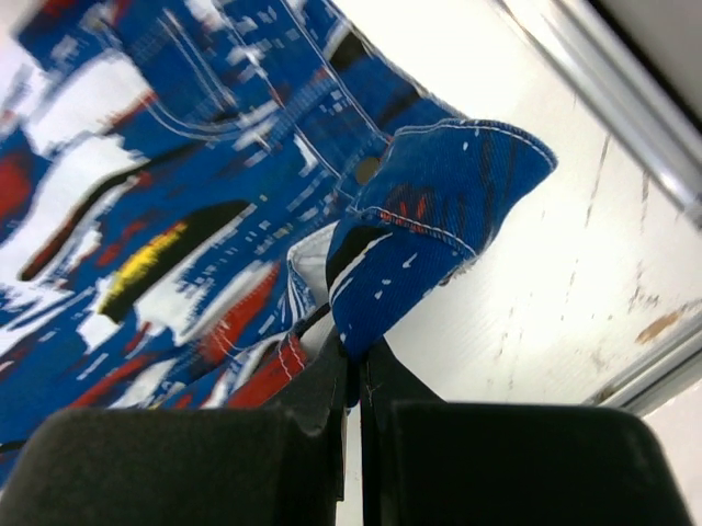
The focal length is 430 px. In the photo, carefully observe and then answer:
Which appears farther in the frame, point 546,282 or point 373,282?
point 546,282

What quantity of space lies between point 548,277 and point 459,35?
161 millimetres

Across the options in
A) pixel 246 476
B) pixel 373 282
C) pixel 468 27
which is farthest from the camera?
pixel 468 27

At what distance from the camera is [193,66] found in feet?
0.87

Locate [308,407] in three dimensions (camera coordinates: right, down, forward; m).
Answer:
(-0.009, 0.028, 0.078)

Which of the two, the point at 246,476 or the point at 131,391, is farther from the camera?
the point at 131,391

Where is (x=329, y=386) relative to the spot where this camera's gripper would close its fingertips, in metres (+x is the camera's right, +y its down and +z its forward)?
(-0.004, 0.004, -0.060)

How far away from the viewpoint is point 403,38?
0.849 ft

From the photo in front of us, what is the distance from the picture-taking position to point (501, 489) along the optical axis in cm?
2.8

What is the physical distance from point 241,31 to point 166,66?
0.178 feet

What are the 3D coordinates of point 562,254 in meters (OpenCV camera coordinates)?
(0.128, 0.000, 0.270)

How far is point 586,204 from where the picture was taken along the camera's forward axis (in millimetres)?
261

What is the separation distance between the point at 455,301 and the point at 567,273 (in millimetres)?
74

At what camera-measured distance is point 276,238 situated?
0.29 m

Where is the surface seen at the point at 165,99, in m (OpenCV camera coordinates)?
(-0.126, -0.101, 0.273)

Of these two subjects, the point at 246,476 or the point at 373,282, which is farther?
the point at 373,282

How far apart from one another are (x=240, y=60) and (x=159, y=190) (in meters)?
0.10

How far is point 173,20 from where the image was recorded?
0.26 meters

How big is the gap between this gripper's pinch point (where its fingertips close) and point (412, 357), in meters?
0.18

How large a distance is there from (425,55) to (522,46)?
2.27 inches

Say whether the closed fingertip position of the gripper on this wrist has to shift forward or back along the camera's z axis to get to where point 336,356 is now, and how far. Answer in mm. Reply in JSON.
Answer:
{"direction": "back", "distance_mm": 41}

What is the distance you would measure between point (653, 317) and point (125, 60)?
383 mm

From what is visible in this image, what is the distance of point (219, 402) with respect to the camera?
0.968 ft

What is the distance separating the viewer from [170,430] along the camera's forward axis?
0.03 m

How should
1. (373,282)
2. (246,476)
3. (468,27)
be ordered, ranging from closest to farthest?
(246,476) < (373,282) < (468,27)

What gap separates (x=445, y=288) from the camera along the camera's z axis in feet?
0.97

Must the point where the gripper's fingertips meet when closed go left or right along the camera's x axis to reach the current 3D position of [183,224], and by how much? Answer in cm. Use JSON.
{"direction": "left", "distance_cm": 11.8}
